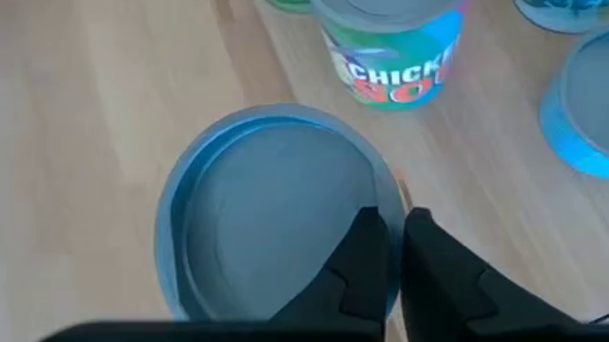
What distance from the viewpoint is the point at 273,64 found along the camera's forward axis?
29.6 centimetres

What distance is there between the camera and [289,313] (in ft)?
0.203

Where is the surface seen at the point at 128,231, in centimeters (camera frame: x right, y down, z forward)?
(-11.0, 3.8, 29.5)

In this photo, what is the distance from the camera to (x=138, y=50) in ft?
1.050

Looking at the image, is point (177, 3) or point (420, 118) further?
point (177, 3)

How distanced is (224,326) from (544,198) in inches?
7.98

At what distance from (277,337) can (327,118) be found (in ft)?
0.269

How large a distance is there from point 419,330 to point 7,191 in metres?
0.325

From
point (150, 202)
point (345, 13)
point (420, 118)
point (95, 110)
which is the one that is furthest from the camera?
point (95, 110)

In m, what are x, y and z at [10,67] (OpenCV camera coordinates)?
(-0.212, -0.075, 0.340)

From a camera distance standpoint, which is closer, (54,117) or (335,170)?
(335,170)

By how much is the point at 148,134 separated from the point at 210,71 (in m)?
0.058

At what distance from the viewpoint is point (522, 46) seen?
21.8 centimetres

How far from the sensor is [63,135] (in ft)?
1.048

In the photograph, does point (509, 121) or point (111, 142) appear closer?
point (509, 121)

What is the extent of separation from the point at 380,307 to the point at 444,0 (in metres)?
0.119

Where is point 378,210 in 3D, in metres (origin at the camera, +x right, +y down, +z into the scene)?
(0.018, 0.009, 0.105)

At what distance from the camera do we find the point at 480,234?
205 millimetres

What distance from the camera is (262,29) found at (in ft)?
0.992

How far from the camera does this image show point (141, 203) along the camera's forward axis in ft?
0.973

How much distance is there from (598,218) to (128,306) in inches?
10.39

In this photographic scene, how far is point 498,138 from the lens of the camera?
212mm

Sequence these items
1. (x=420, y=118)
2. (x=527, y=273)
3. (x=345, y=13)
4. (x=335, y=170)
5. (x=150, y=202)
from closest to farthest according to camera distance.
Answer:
(x=335, y=170) < (x=345, y=13) < (x=527, y=273) < (x=420, y=118) < (x=150, y=202)
